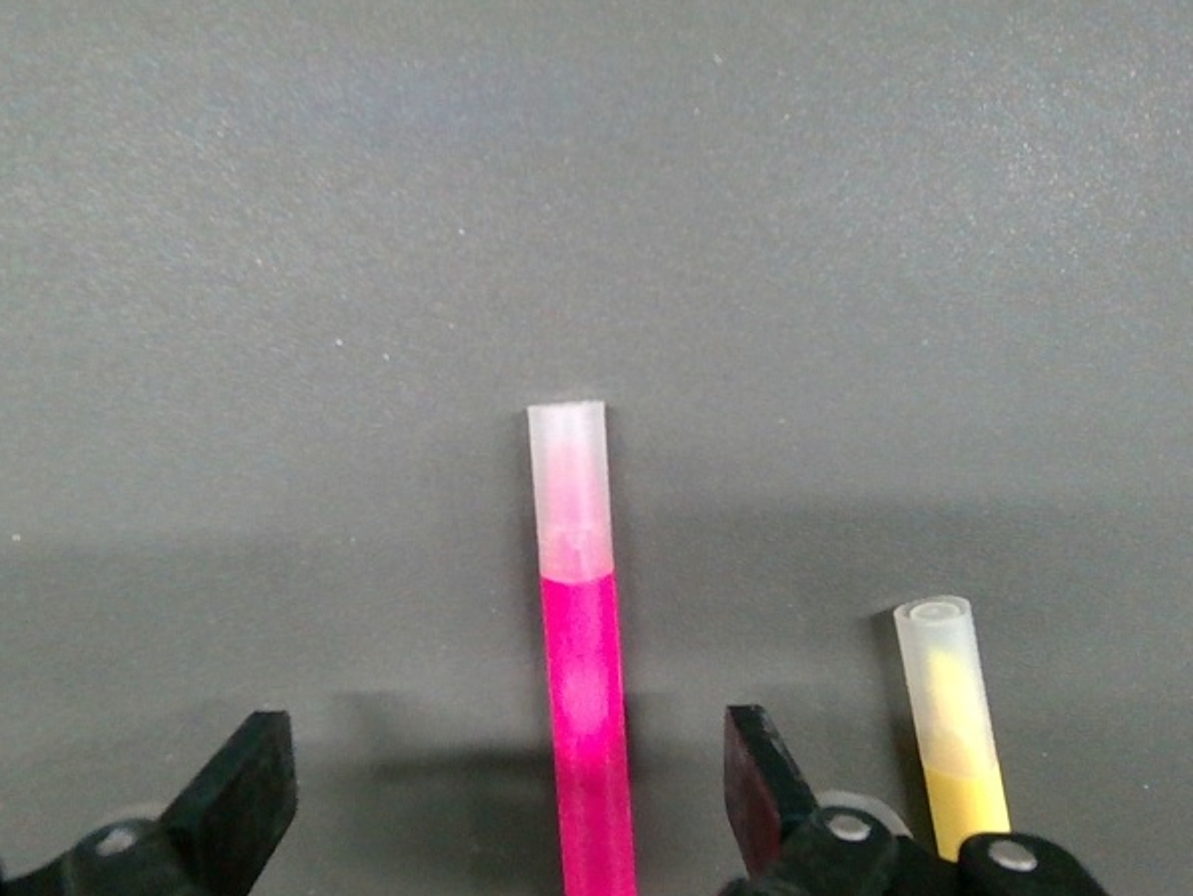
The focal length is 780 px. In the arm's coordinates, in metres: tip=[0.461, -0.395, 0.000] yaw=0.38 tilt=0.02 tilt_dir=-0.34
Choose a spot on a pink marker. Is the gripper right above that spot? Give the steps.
Pink marker: pixel (583, 681)
Going straight down, the gripper lands at: (513, 750)
Error right in the image ≈ 0.015 m
Error up in the image ≈ 0.020 m
Image right, in the arm's axes = (cos(yaw), sin(yaw)) = (cos(0.38), sin(0.38)) = (0.929, 0.371)
Image up, in the arm's axes = (-sin(yaw), cos(yaw)) = (-0.371, 0.929)
Move = error right × image right + error up × image up = 0.015 × (0.929, 0.371) + 0.020 × (-0.371, 0.929) = (0.007, 0.024) m
Target = tip + move = (0.461, -0.395) + (0.007, 0.024) = (0.468, -0.371) m
Length of the move = √(0.007² + 0.024²) = 0.025 m
Lined up (within 0.02 m)? 0.025 ≥ 0.02, so no
